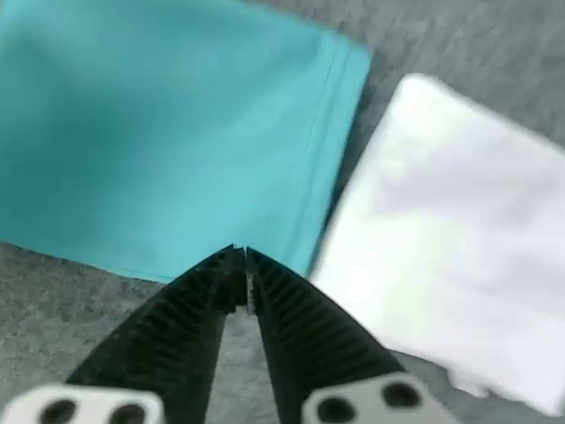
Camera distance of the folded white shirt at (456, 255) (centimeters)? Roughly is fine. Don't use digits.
Twenty-three centimetres.
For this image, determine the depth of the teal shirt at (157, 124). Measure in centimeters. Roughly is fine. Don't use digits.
Twenty-one centimetres.
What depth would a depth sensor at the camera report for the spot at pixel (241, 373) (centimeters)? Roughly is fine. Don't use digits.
Twenty-four centimetres.
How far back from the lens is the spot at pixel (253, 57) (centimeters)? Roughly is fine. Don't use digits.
Twenty-one centimetres.
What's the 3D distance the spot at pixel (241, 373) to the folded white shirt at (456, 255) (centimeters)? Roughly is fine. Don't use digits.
Fourteen centimetres.
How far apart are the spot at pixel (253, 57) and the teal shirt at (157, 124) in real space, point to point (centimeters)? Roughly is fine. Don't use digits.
Six centimetres.
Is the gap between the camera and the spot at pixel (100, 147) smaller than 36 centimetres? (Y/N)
Y.
